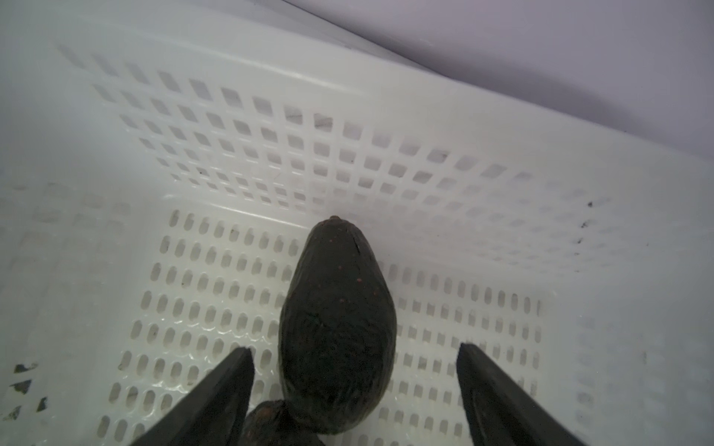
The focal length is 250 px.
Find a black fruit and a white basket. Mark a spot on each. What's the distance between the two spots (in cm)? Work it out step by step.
Black fruit: at (338, 314), depth ≈ 10.5 cm
White basket: at (197, 131), depth ≈ 10.4 cm
Difference in the image plane ≈ 9.3 cm
Depth difference = 10.5 − 10.4 = 0.1 cm
Distance = √(difference in the image plane² + depth difference²) = √(9.3² + 0.1²) = 9.3 cm
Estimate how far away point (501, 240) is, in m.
0.14
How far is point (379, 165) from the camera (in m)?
0.10
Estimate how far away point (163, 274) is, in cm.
15.3
